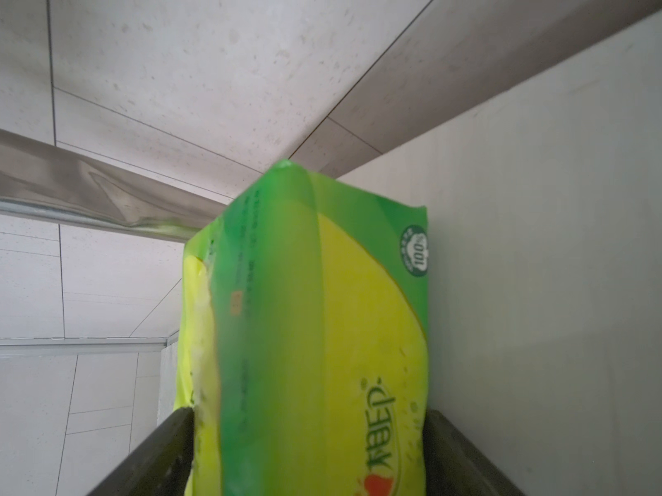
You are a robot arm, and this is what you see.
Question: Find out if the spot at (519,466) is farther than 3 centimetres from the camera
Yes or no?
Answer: Yes

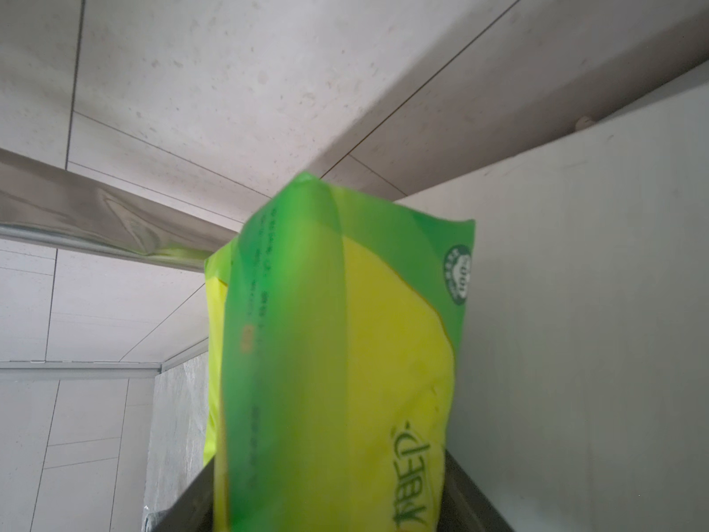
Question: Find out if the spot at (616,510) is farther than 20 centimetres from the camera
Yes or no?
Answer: No

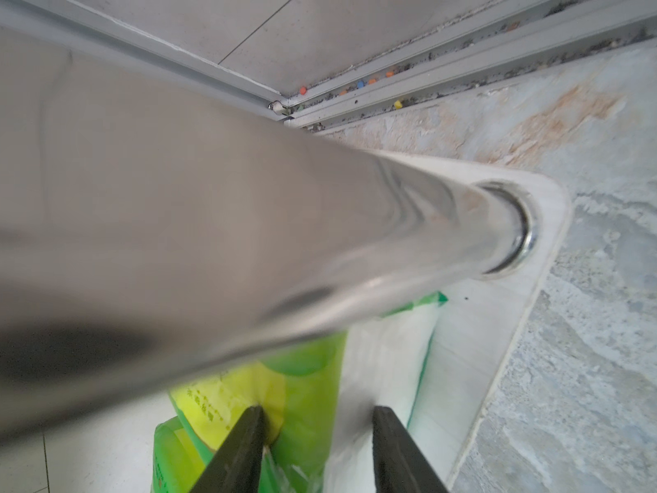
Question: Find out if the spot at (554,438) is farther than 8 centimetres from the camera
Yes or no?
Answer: Yes

